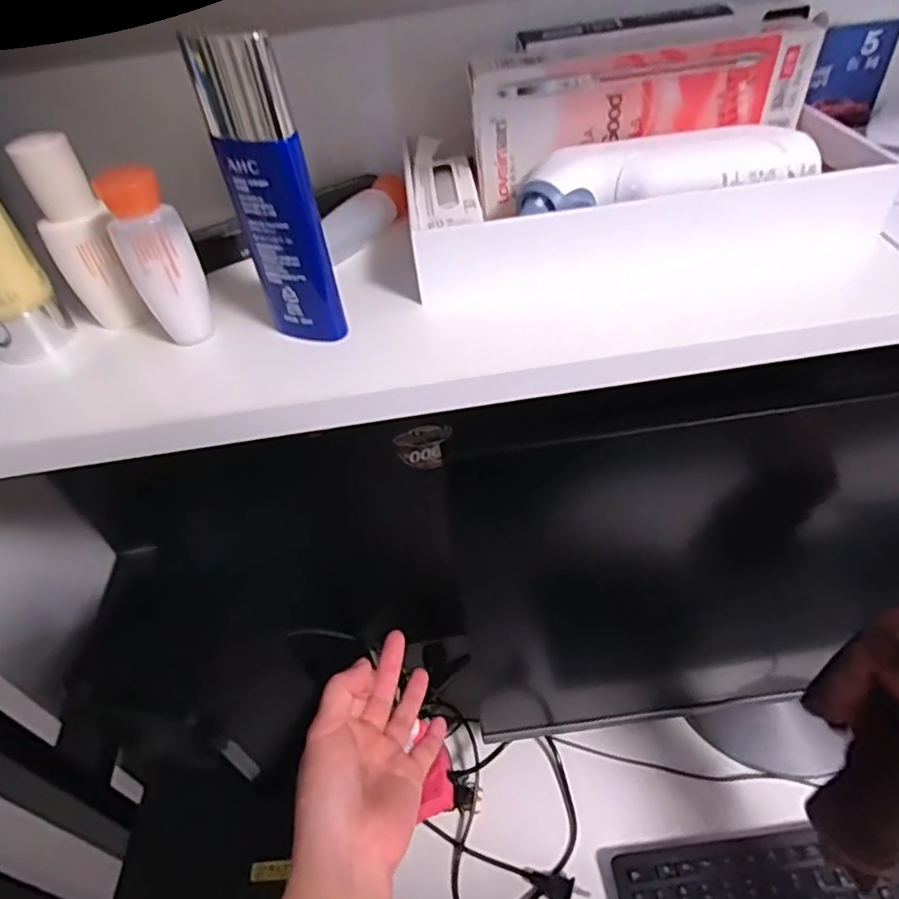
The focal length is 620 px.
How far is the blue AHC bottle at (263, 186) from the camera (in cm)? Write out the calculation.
Edge pixels: (220, 33), (324, 342)
True span ~ 12.1 cm
Apparent span = sqrt((324 - 220)**2 + (342 - 33)**2) = 326 px
Distance = focal length * true span / apparent span = 620 * 12.1 / 326 = 23.0 cm
